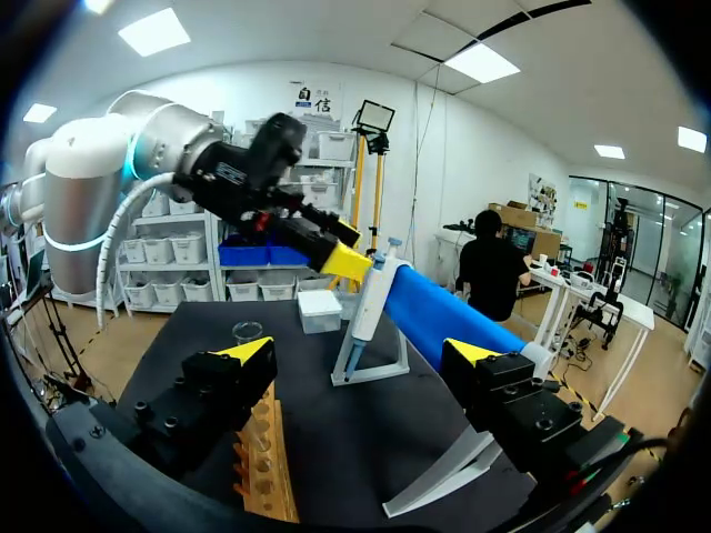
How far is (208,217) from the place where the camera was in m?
1.552

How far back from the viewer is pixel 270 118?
0.170 m

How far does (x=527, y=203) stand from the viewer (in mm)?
3219

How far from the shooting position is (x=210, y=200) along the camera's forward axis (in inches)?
6.81

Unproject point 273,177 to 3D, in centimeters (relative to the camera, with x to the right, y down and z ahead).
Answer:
(-7.9, -7.6, 19.6)

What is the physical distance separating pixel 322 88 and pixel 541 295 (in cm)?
385.2

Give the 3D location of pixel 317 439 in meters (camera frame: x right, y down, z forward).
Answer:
(-0.068, 0.284, 0.285)

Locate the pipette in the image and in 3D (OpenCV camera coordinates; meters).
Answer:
(367, 305), at (0.009, 0.061, 0.301)

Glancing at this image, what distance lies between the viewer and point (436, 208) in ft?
8.990

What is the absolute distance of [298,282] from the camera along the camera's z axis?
206.6 cm

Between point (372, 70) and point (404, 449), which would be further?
point (372, 70)

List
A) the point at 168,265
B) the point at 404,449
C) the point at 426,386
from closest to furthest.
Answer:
the point at 404,449, the point at 426,386, the point at 168,265

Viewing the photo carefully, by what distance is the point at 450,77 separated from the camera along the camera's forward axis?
6.344 feet

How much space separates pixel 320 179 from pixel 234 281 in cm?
121.3

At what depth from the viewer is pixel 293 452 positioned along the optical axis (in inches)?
9.99

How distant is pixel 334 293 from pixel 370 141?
1.676 m

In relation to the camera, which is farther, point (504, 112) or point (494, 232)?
point (504, 112)

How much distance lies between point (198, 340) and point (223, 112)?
176.2 cm
